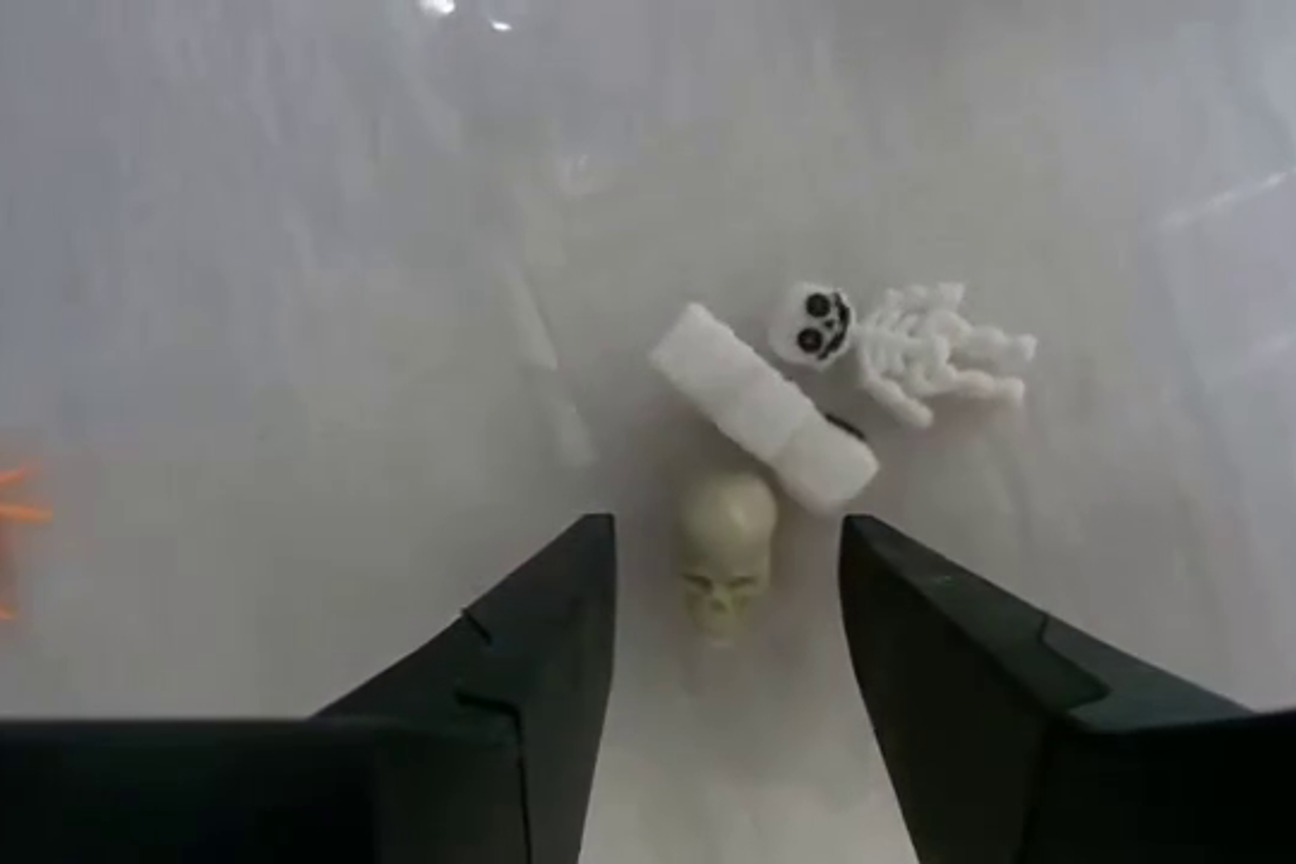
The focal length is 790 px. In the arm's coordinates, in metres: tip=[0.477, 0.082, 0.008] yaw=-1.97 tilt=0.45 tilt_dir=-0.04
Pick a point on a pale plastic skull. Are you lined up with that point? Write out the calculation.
Pale plastic skull: pixel (726, 550)
Going straight down, the gripper lands at: (748, 560)
Error right in the image ≈ -0.003 m
Error up in the image ≈ 0.002 m
Image right, in the arm's axes = (cos(yaw), sin(yaw)) = (cos(-1.97), sin(-1.97)) = (-0.389, -0.921)
Image up, in the arm's axes = (-sin(yaw), cos(yaw)) = (0.921, -0.389)
Move = error right · image right + error up · image up = -0.003 · (-0.389, -0.921) + 0.002 · (0.921, -0.389) = (0.003, 0.002) m
Target = tip + move = (0.477, 0.082) + (0.003, 0.002) = (0.480, 0.084) m
Length of the move = √(0.003² + 0.002²) = 0.004 m
Lined up (within 0.02 m)? 0.004 < 0.02, so yes
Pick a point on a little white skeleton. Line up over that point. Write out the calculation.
Little white skeleton: pixel (910, 349)
Going straight down, the gripper lands at: (748, 560)
Error right in the image ≈ 0.022 m
Error up in the image ≈ 0.029 m
Image right, in the arm's axes = (cos(yaw), sin(yaw)) = (cos(-1.97), sin(-1.97)) = (-0.389, -0.921)
Image up, in the arm's axes = (-sin(yaw), cos(yaw)) = (0.921, -0.389)
Move = error right · image right + error up · image up = 0.022 · (-0.389, -0.921) + 0.029 · (0.921, -0.389) = (0.018, -0.032) m
Target = tip + move = (0.477, 0.082) + (0.018, -0.032) = (0.495, 0.050) m
Length of the move = √(0.018² + (-0.032)²) = 0.037 m
Lined up to begin with (within 0.02 m)? 0.037 ≥ 0.02, so no
